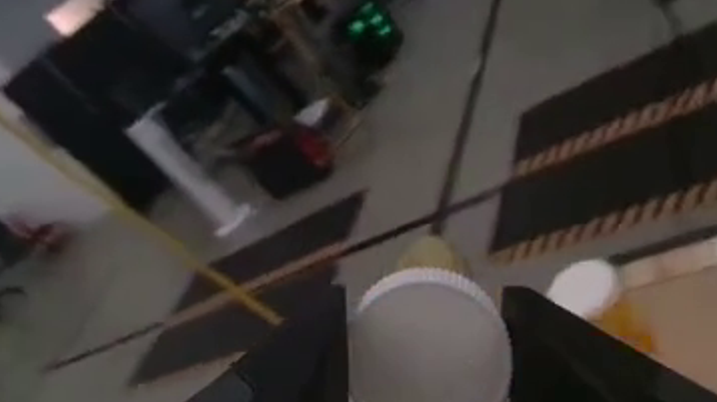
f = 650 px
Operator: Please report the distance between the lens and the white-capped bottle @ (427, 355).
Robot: Around 0.100 meters
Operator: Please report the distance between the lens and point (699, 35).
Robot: Around 2.405 meters
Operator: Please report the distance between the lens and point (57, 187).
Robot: Around 5.622 meters
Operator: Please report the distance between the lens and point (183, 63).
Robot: Around 4.236 meters
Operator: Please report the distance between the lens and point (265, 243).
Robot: Around 3.793 meters
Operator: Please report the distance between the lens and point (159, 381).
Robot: Around 3.324 meters
